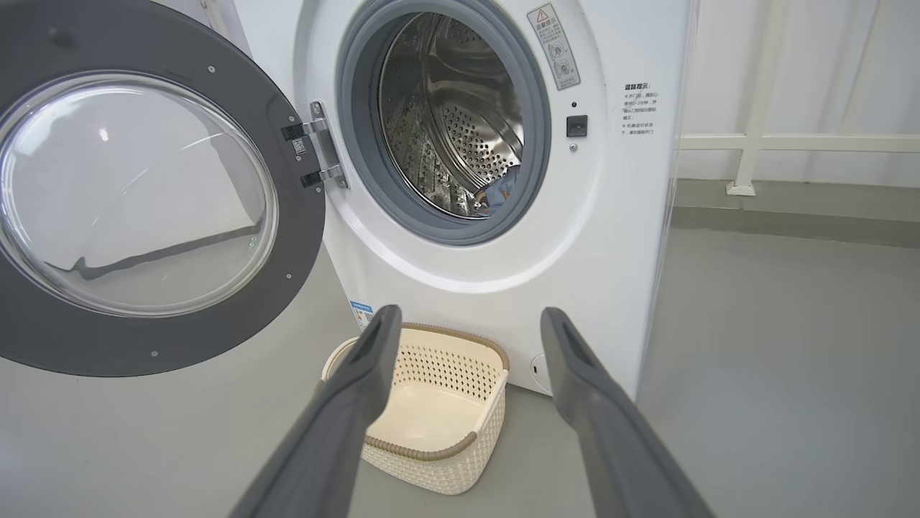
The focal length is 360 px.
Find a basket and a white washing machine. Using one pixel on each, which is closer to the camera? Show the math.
Basket: at (433, 434), depth ≈ 57.2 cm
White washing machine: at (439, 135), depth ≈ 71.0 cm
Depths: 57.2 < 71.0
Closer to the camera: basket
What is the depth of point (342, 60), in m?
0.453
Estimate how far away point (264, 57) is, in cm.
49.4
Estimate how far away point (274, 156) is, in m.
0.480
